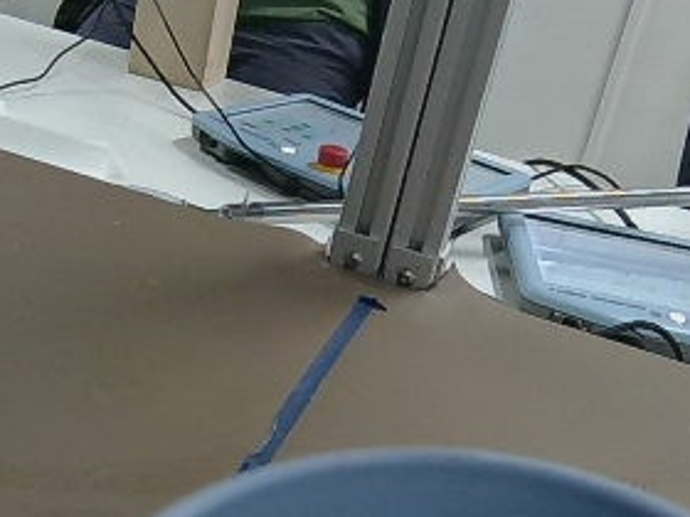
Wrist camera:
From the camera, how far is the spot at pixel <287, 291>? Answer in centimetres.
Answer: Maybe 62.7 cm.
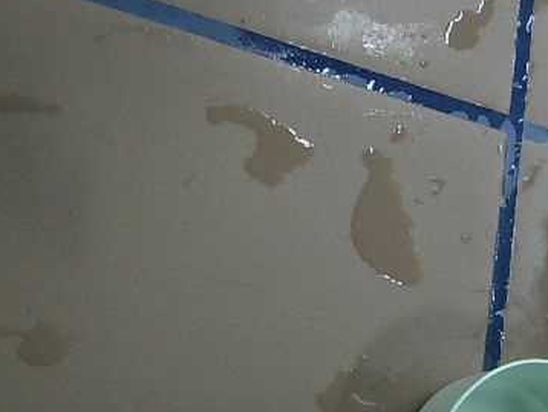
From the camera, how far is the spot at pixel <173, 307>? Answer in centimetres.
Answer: Maybe 30.8 cm.
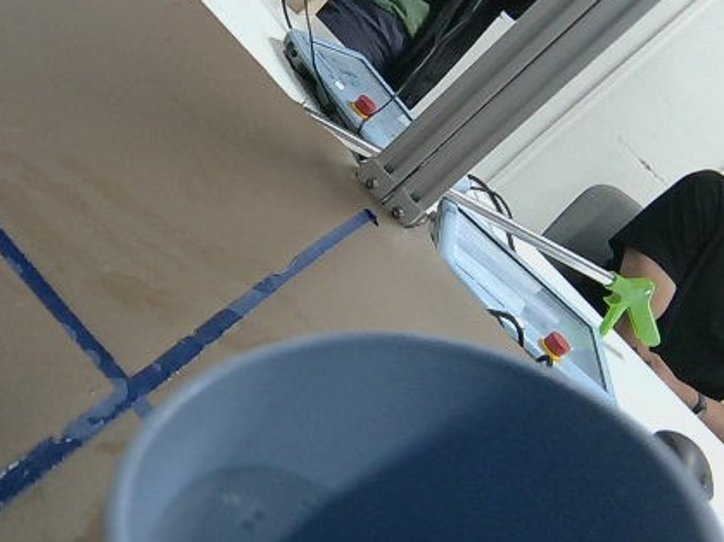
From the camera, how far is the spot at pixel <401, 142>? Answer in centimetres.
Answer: Maybe 65.3 cm.
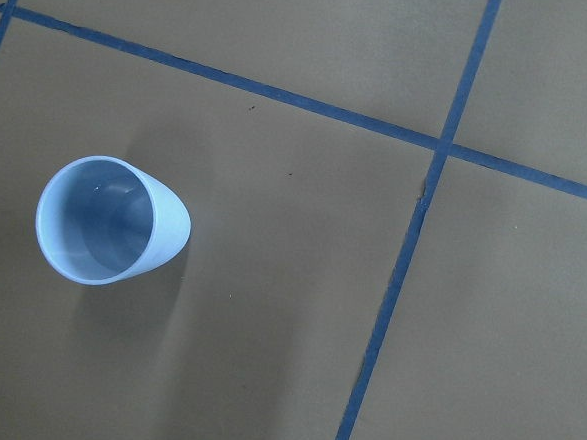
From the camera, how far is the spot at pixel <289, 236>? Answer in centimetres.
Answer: Maybe 37.7 cm.
